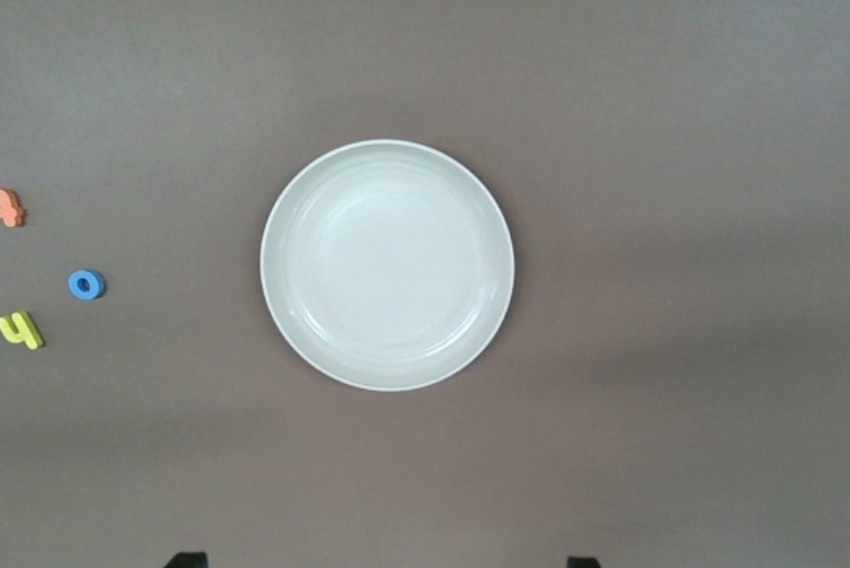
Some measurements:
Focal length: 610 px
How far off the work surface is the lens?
0.493 metres
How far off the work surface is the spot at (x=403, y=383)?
0.018 metres
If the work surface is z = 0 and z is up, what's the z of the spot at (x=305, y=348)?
0.018 metres
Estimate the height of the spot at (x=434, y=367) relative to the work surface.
0.015 metres
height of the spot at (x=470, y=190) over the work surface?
0.017 metres
